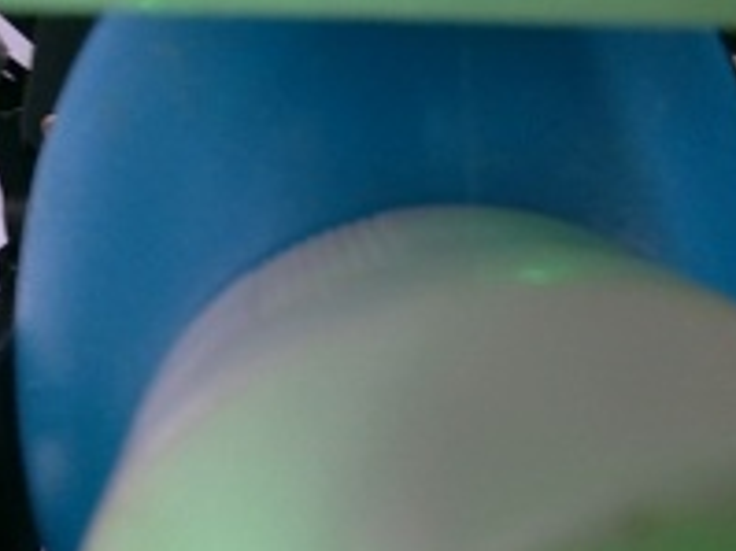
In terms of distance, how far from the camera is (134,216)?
8.5 cm

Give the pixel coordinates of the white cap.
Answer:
(534, 467)

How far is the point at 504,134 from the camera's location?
0.086 meters

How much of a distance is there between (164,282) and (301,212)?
0.66 inches

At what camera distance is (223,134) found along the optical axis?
84 mm

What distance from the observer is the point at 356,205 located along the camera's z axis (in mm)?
84

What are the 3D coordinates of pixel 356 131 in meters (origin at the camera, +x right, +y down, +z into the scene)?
(-0.001, -0.015, 0.084)

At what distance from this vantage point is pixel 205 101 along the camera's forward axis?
0.275 feet

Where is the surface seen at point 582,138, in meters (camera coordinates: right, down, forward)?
(0.022, -0.014, 0.088)

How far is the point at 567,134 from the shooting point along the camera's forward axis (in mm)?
87

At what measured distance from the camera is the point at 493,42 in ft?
0.280

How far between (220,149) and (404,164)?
0.019 metres

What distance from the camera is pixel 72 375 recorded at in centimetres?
8.7

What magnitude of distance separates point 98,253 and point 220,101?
21 mm

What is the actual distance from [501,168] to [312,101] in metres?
0.021
